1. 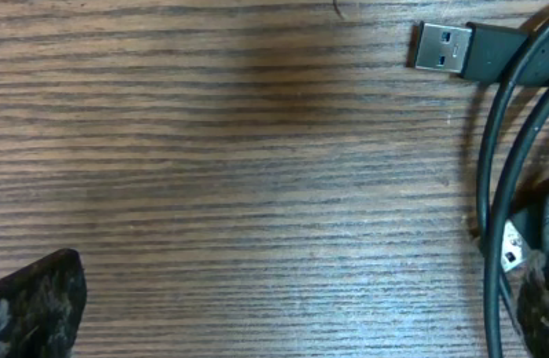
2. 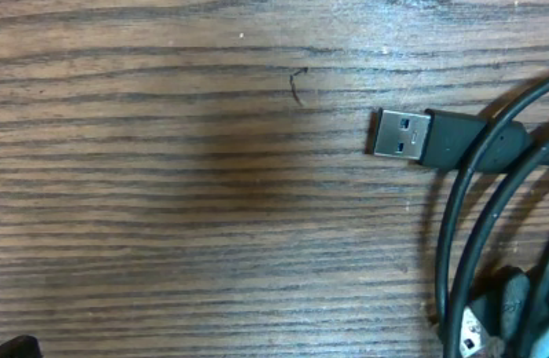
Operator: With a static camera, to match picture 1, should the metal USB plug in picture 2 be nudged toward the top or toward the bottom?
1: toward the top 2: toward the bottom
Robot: 1
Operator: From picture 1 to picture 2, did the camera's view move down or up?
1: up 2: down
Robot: 1
